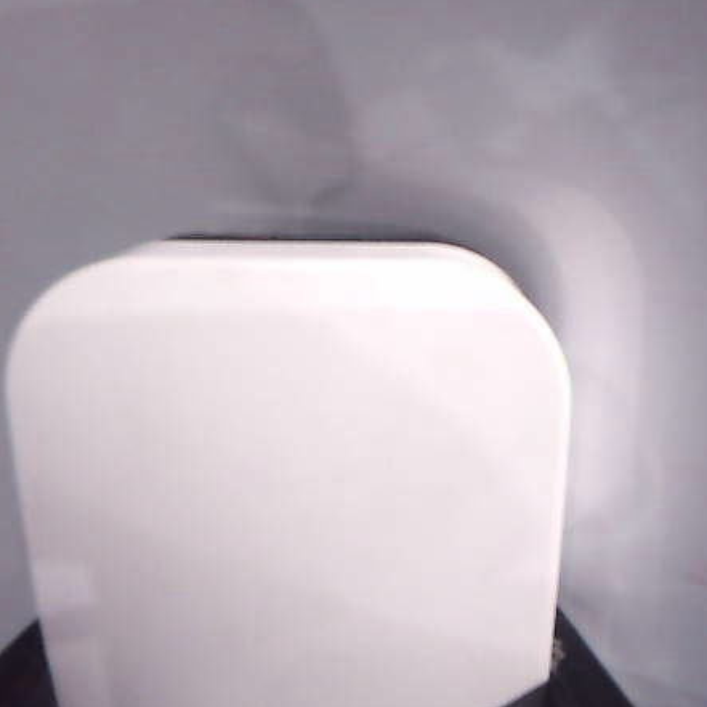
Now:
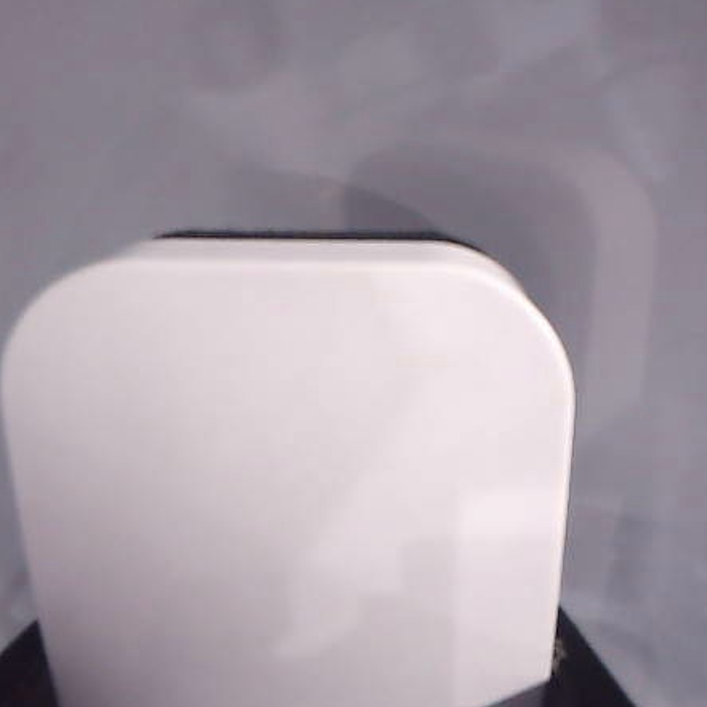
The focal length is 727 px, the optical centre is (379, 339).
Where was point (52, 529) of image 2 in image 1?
moved
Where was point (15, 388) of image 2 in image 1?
moved
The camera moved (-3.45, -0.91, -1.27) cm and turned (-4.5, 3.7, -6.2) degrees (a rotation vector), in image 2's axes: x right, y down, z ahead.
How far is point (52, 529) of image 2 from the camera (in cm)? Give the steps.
In image 1: it moved, so can't triangulate
Depth by eye ≈ 8.4 cm
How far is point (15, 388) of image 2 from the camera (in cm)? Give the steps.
In image 1: it moved, so can't triangulate
Depth by eye ≈ 7.8 cm
